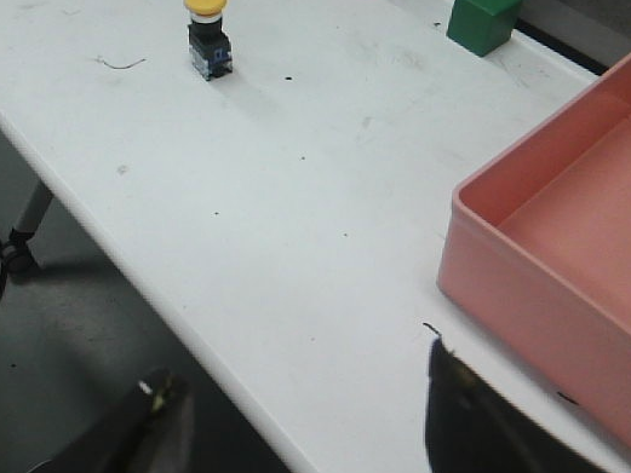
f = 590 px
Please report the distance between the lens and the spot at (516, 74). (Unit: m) Approximately 0.607 metres
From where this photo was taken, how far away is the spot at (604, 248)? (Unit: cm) Approximately 47.8 centimetres
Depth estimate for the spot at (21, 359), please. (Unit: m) Approximately 1.169 metres
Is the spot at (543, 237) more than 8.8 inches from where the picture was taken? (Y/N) Y
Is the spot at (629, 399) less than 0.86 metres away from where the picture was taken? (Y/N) Y
